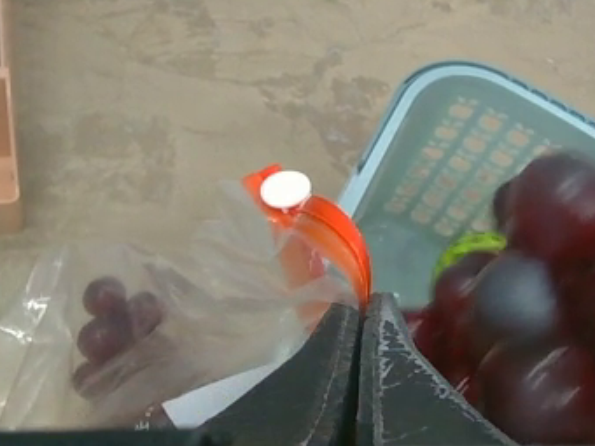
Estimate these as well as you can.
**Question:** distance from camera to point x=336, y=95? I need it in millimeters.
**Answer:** 620 millimeters

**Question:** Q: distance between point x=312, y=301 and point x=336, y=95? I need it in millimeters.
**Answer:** 490 millimeters

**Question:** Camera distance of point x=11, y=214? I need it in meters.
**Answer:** 0.467 meters

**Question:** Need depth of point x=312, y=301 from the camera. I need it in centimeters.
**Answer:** 15.0 centimeters

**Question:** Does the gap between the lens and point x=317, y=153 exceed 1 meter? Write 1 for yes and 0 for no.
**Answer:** 0

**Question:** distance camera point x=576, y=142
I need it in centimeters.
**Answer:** 42.3 centimeters

